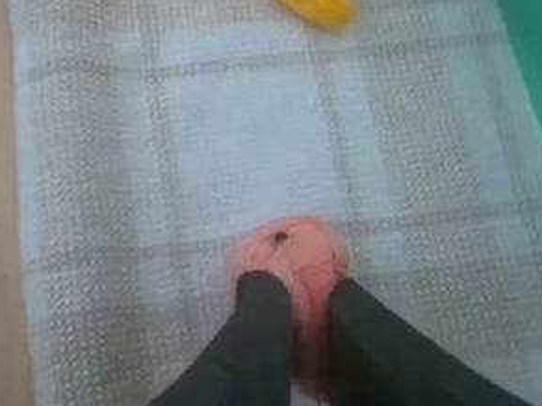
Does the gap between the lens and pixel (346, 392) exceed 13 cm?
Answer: no
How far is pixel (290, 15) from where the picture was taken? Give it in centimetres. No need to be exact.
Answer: The camera is 14 cm from pixel (290, 15).
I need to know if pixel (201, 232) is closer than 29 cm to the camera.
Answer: yes
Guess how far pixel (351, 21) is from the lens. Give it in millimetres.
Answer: The depth is 135 mm.
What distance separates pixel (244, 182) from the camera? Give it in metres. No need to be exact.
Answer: About 0.12 m.
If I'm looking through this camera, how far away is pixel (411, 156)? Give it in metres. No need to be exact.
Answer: Estimated at 0.13 m.
